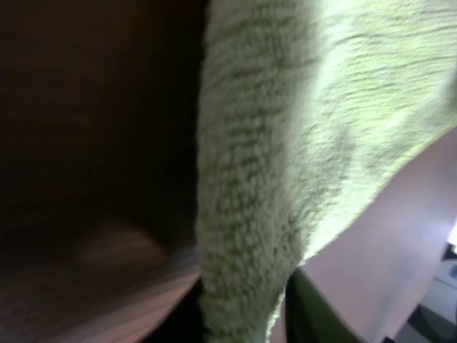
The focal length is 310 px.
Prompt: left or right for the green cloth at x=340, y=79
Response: Right

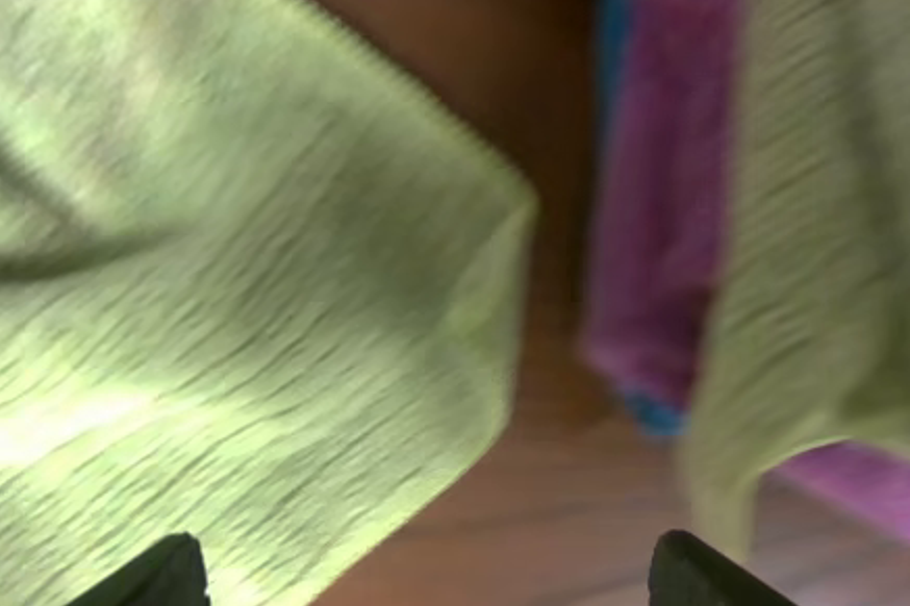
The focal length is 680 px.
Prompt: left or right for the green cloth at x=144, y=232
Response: Left

